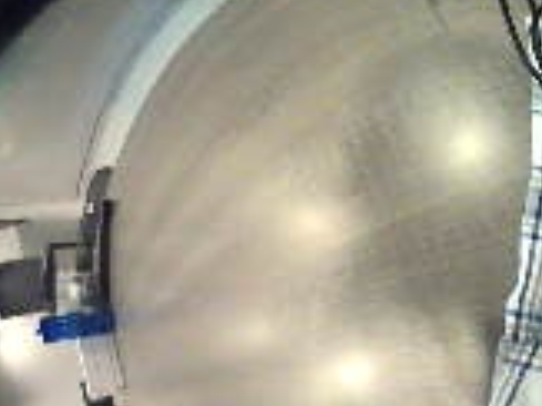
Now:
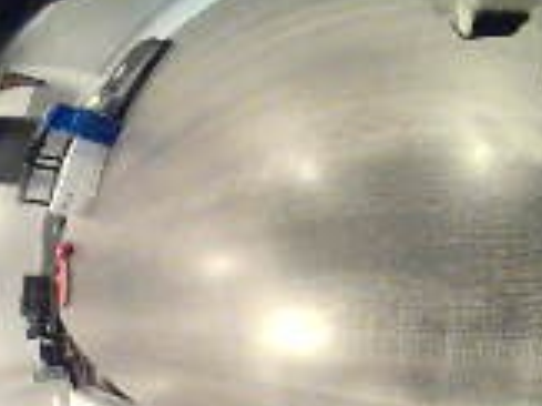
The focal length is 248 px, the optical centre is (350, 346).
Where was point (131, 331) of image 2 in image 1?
out of view
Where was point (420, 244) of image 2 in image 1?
out of view
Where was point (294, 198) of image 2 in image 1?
out of view
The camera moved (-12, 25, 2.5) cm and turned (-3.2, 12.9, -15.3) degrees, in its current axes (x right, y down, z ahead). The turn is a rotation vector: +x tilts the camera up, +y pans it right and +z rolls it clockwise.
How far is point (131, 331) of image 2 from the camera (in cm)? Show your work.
Same point in image 1: out of view, so can't triangulate
Depth by eye ≈ 29.1 cm
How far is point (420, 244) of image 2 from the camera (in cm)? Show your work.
Same point in image 1: out of view, so can't triangulate
Depth by eye ≈ 15.3 cm
